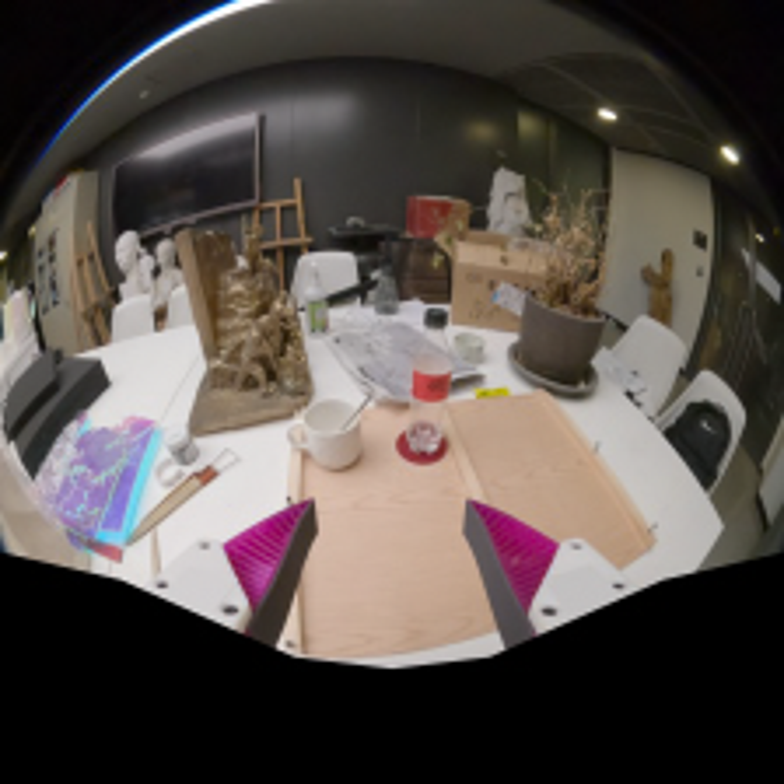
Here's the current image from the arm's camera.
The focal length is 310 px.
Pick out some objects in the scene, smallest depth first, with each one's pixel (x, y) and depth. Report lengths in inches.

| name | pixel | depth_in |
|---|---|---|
| wooden board | [390, 568] | 13.6 |
| plastic bottle with red label | [432, 372] | 16.4 |
| white mug | [323, 435] | 16.7 |
| wooden handled tool | [201, 481] | 16.7 |
| red round coaster | [404, 449] | 20.5 |
| bronze sculpture | [250, 330] | 23.8 |
| cardboard box | [484, 260] | 34.1 |
| white chair | [180, 309] | 49.4 |
| white chair | [337, 271] | 65.7 |
| cardboard box | [425, 215] | 73.5 |

